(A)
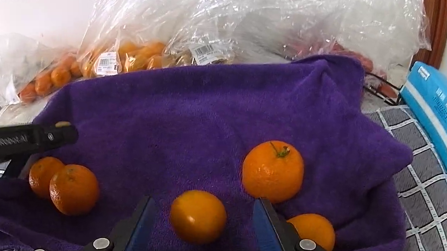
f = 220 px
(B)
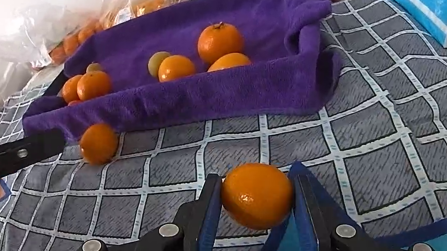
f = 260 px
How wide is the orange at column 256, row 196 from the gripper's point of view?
3.1 centimetres
